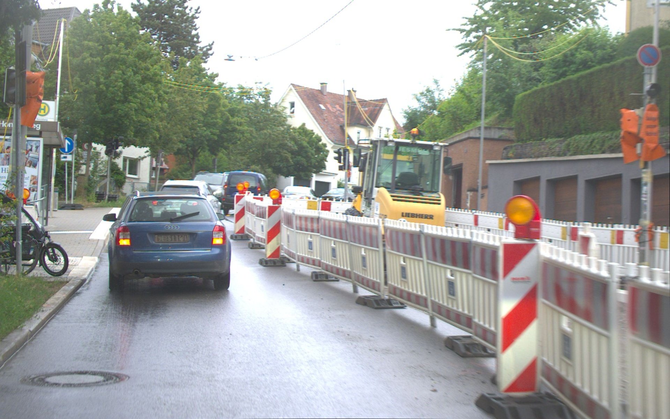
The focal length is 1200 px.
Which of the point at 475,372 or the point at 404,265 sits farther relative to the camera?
the point at 404,265

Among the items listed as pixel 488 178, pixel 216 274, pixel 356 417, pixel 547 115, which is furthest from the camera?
pixel 488 178

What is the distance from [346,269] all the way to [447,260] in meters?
5.94

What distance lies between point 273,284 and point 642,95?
11892 mm

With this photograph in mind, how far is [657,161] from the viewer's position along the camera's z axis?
2102cm

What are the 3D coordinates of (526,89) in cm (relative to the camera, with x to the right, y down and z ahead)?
(653, -387, 4029)

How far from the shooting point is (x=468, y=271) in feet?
37.5

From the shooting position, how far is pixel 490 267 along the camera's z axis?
1036 cm

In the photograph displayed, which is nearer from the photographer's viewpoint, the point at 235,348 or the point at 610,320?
the point at 610,320

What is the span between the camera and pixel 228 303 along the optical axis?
1534 cm

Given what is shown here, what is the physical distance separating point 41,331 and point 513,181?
24.1 meters

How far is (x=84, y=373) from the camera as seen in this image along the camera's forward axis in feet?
32.0

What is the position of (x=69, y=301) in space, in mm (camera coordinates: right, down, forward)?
(-3240, 1176, 14716)

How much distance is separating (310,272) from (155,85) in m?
29.5

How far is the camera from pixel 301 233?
71.9 ft

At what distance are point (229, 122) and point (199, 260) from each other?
181 ft

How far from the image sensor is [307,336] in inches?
485

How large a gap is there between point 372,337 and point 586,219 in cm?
1805

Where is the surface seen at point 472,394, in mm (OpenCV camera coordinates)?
(1026, 1381, 8786)

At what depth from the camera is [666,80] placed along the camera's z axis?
70.3ft

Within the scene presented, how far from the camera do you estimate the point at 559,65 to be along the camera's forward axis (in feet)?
116

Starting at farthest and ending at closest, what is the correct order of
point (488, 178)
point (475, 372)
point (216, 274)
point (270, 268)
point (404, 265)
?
point (488, 178) > point (270, 268) > point (216, 274) > point (404, 265) > point (475, 372)
